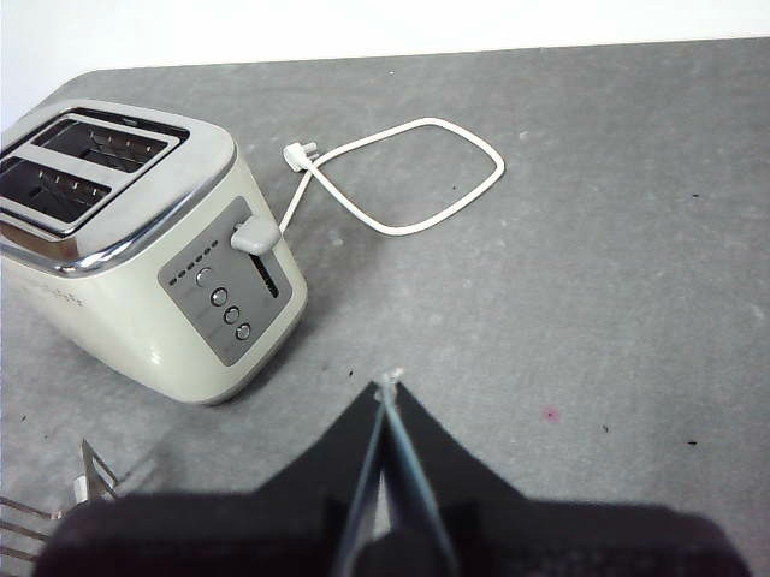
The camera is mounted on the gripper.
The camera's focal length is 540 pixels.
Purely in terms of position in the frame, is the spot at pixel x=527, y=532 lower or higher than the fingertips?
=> lower
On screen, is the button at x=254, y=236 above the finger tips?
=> yes
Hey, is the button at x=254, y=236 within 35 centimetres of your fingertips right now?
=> yes
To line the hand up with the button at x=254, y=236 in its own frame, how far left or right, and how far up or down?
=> left: 9.6 centimetres / down: 3.0 centimetres
